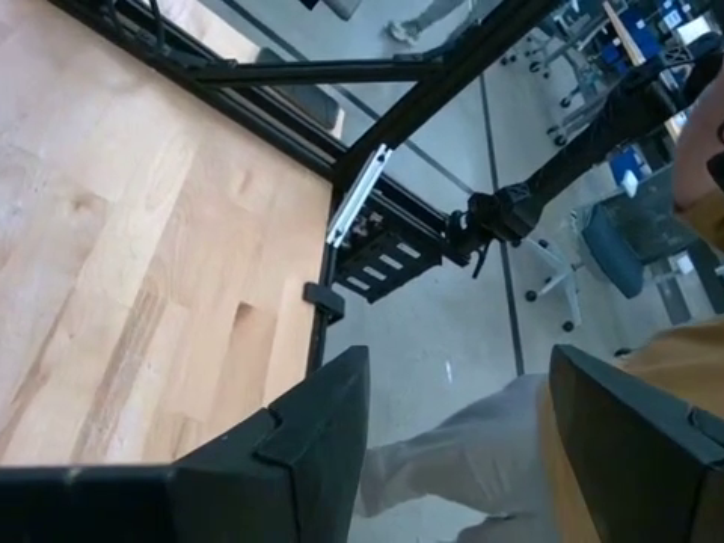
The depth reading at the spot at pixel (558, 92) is 5.256 m.
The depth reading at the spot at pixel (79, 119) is 0.522 m.
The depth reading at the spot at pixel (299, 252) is 0.634 m.
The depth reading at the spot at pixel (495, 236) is 0.818 m.
